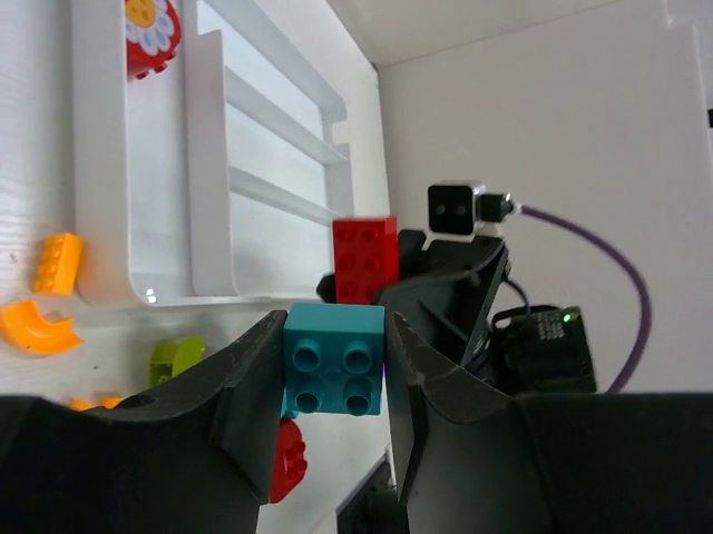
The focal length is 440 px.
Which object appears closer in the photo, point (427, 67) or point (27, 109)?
point (27, 109)

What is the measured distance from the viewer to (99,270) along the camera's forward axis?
0.232 metres

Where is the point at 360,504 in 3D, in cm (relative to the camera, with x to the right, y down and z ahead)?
(0.2, 29.8, 55.7)

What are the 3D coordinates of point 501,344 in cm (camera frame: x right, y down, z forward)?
(11.2, 5.6, 33.9)

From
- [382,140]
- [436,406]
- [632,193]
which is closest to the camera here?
[436,406]

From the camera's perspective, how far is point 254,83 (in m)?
0.433

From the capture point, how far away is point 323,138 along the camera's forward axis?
0.578 metres

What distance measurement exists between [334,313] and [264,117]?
1.111 ft

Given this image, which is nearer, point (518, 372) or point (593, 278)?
point (518, 372)

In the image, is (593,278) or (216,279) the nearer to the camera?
(216,279)

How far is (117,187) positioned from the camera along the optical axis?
230mm

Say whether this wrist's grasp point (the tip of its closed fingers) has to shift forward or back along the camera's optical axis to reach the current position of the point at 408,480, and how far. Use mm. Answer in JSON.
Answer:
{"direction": "back", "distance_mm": 63}

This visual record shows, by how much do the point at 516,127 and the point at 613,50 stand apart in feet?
0.658

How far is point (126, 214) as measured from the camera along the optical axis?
0.227 m

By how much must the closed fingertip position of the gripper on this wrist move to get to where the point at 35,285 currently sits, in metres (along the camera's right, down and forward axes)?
(-0.159, -0.010, 0.070)

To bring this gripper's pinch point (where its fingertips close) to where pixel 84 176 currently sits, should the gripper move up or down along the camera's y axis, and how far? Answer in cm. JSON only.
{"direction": "up", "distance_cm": 7.0}

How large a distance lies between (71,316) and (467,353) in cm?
23.0

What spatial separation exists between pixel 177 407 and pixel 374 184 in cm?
73.4

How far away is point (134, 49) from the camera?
25.5 centimetres

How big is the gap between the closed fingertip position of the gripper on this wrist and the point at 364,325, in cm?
1.6

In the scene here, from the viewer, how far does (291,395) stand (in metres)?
0.138

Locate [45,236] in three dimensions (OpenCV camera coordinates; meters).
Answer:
(-0.166, -0.020, 0.228)

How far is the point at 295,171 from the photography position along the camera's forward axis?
1.628 feet

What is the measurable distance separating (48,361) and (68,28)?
192mm

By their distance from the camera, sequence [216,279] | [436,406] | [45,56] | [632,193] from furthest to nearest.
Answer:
[632,193]
[216,279]
[45,56]
[436,406]

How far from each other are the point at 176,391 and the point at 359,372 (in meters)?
0.061

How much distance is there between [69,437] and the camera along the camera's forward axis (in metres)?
0.038
